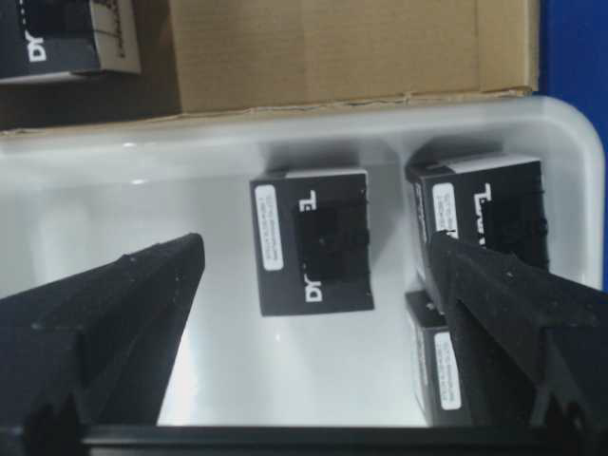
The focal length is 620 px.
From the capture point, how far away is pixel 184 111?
0.30 meters

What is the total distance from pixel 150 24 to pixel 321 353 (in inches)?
7.23

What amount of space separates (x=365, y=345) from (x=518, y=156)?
0.12 meters

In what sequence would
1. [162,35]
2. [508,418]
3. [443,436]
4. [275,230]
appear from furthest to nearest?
1. [162,35]
2. [275,230]
3. [508,418]
4. [443,436]

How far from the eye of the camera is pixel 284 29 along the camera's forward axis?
29.2 centimetres

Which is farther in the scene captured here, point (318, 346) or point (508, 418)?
point (318, 346)

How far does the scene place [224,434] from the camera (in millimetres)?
74

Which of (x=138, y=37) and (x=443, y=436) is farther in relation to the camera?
(x=138, y=37)

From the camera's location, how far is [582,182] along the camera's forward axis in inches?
10.50

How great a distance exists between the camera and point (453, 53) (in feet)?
0.96

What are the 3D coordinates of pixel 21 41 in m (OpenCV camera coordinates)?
(-0.110, -0.077, 0.242)

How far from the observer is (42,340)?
0.280ft

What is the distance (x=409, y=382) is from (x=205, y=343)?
0.11 metres

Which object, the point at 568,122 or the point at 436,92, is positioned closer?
the point at 568,122

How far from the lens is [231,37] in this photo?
29.3cm

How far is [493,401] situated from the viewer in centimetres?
12.6

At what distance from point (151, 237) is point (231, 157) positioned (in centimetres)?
5.9

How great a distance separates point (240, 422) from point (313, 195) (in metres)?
0.15

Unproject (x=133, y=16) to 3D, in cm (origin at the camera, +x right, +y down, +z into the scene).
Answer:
(-7.8, -10.3, 28.9)

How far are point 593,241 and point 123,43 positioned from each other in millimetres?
224

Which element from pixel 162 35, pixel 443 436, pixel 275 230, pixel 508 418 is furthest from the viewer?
pixel 162 35

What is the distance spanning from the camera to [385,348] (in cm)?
32.0

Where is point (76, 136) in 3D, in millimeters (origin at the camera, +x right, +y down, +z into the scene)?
(-92, -41, 255)
